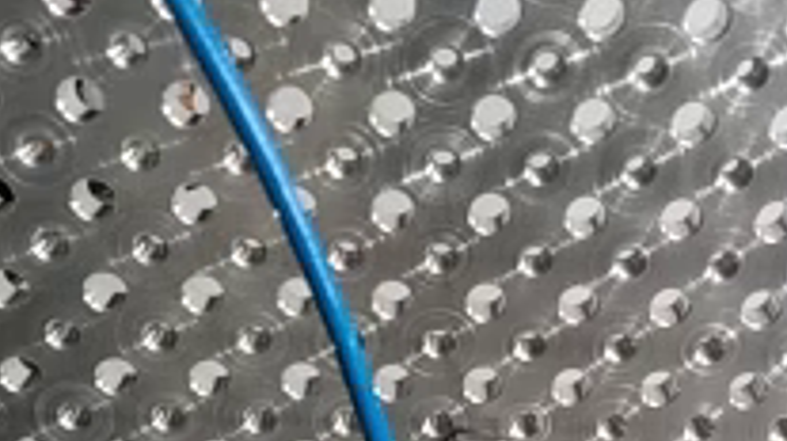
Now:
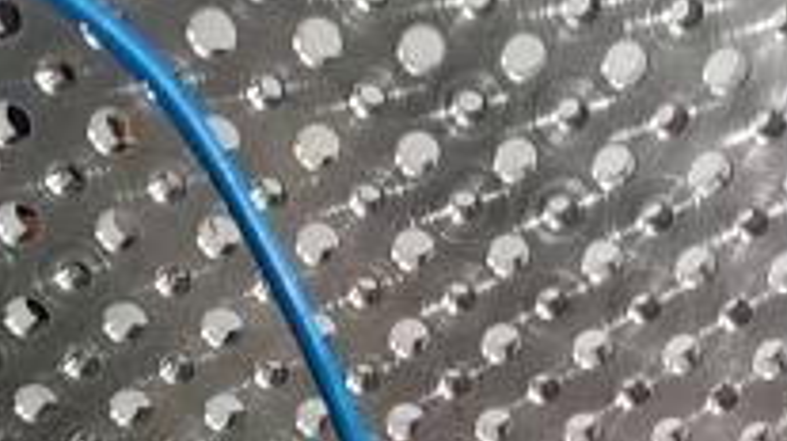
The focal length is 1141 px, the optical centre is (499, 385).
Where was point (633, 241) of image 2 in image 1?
[625, 97]
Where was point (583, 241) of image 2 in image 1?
[572, 99]
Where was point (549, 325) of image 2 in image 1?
[539, 191]
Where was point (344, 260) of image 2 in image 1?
[319, 126]
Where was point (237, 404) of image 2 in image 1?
[216, 286]
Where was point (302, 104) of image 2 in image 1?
out of view
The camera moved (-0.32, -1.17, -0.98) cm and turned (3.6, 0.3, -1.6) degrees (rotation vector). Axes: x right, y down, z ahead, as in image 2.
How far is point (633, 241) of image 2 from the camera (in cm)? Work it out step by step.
In image 1: (625, 97)
Lens distortion: small
Corrected for the turn = (625, 97) rotated by (-3.6, -0.3, 1.6) degrees = (624, 176)
Parallax in y = 176 − 241 = -65 px
Pixels from centre = 176 − 385 = -209 px
Depth = (focal length × move down − pixels from centre × move ahead) ÷ parallax = (1141 × (-1.17) − (-209) × (-0.98)) ÷ (-65) = (-1334.97 − 204.82) ÷ (-65) = -1539.79 ÷ (-65) = 23.7 cm
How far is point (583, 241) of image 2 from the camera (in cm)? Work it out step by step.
In image 1: (572, 99)
Lens distortion: small
Corrected for the turn = (572, 99) rotated by (-3.6, -0.3, 1.6) degrees = (572, 176)
Parallax in y = 176 − 241 = -65 px
Pixels from centre = 176 − 385 = -209 px
Depth = (focal length × move down − pixels from centre × move ahead) ÷ parallax = (1141 × (-1.17) − (-209) × (-0.98)) ÷ (-65) = (-1334.97 − 204.82) ÷ (-65) = -1539.79 ÷ (-65) = 23.7 cm
